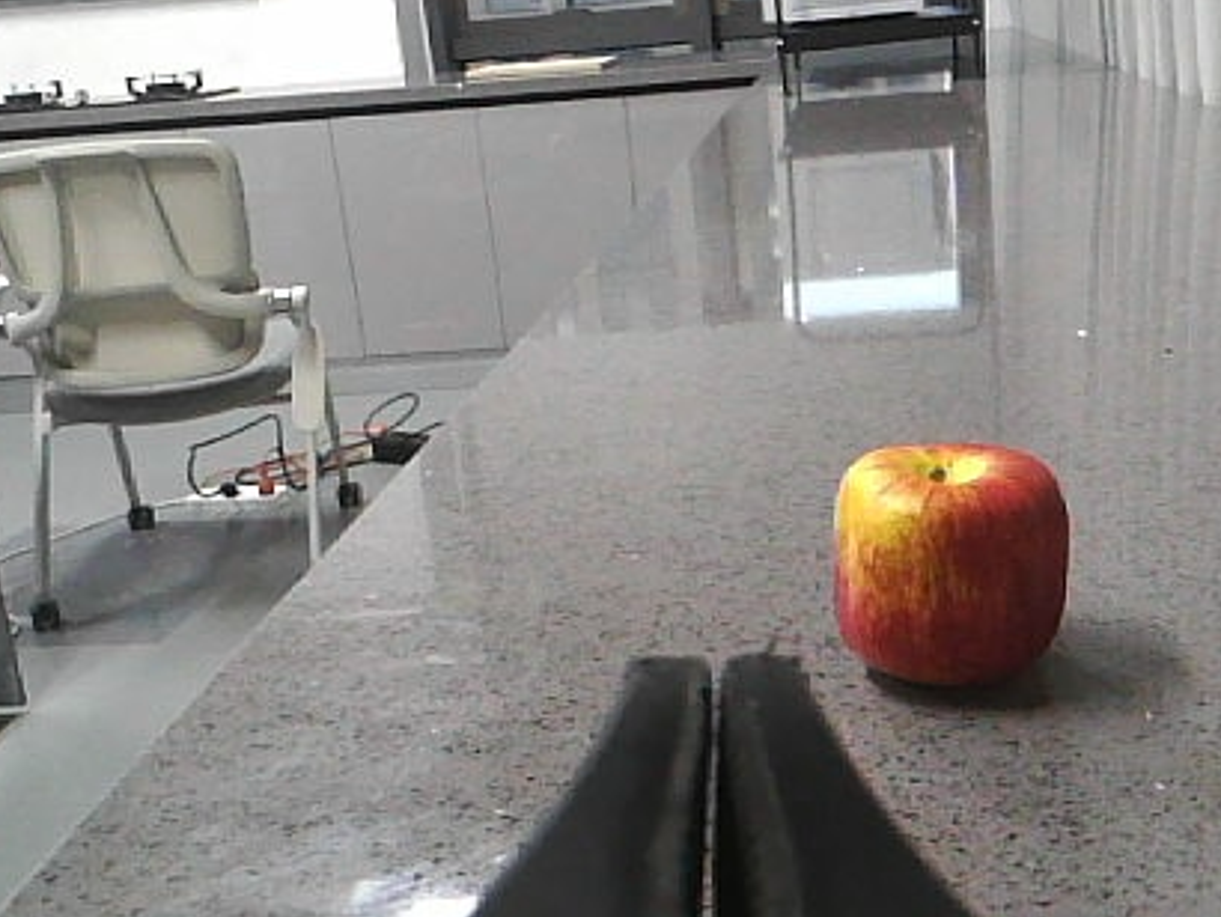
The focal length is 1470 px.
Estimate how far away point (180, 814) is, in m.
0.40
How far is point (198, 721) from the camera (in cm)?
45.7
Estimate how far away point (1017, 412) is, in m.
0.69
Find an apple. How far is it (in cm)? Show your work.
Position in the image: (948, 531)
Edges: (951, 445), (951, 683)
Apparent span = 683 - 445 = 238 px
Real span ~ 7.1 cm
Distance = focal length * real span / apparent span = 1470 * 7.1 / 238 = 43.9 cm
